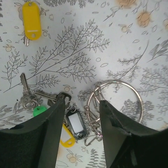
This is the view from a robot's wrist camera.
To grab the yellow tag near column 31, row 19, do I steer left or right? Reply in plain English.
Measured against the claw, the yellow tag near column 31, row 19 lies left.
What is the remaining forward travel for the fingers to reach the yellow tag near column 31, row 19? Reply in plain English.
The approach-axis offset between the TCP and the yellow tag near column 31, row 19 is 10.2 cm.
